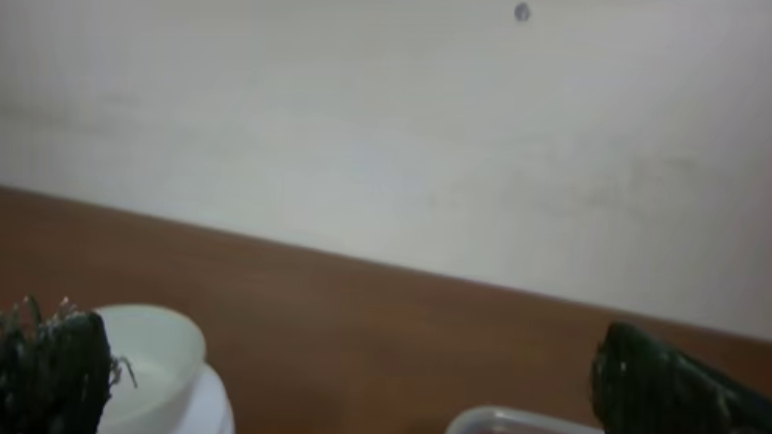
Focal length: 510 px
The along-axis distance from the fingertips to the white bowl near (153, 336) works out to 21.4 centimetres.
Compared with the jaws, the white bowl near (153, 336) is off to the left.
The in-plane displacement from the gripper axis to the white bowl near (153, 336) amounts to 15.5 centimetres to the left and 20.8 centimetres down.
